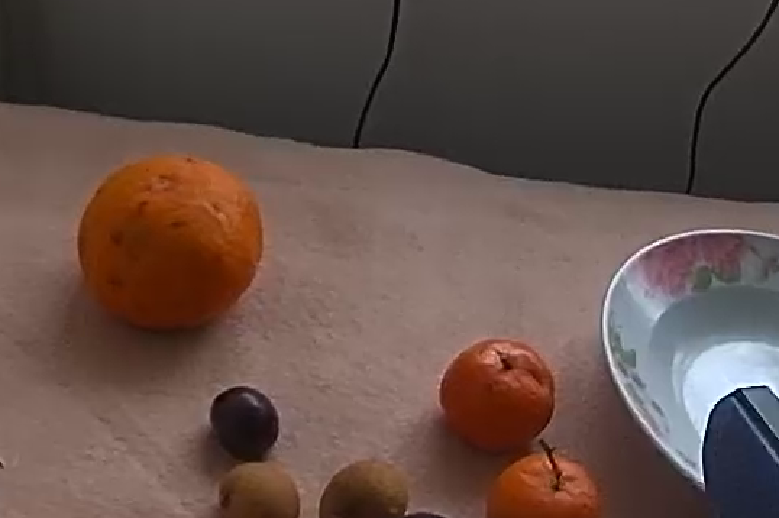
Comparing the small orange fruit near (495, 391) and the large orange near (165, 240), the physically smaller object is the small orange fruit.
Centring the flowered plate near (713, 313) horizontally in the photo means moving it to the left.
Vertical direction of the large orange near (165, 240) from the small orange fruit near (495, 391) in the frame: up
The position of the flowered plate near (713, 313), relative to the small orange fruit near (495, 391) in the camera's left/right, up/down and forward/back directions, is 0.111 meters to the right, 0.010 meters up and 0.069 meters forward.
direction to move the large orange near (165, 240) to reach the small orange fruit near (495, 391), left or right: right
